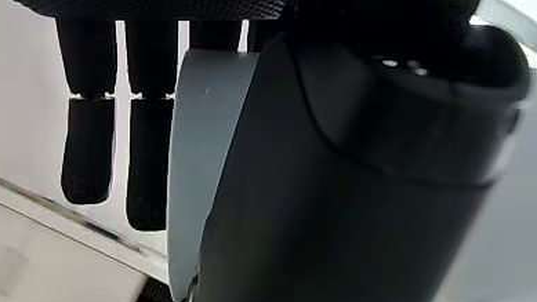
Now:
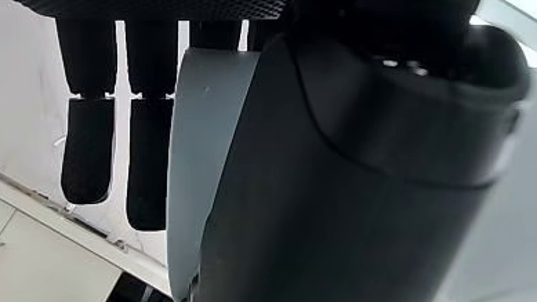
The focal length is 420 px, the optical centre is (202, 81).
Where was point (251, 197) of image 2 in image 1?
on the gripper
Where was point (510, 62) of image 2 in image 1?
on the gripper
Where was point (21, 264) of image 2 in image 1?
[45, 275]
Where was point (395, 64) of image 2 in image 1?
on the gripper
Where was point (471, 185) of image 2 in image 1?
on the gripper
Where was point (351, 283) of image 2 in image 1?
on the gripper
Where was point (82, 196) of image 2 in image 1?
on the gripper
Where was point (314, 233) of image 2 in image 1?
on the gripper
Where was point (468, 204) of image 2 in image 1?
on the gripper
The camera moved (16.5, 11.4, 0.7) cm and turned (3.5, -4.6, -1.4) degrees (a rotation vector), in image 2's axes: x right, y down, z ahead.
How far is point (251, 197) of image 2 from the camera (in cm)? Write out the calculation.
In image 1: it moves with the camera, so can't triangulate
Depth by eye ≈ 8.2 cm
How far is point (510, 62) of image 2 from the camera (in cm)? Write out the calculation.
In image 1: it moves with the camera, so can't triangulate
Depth by eye ≈ 7.0 cm
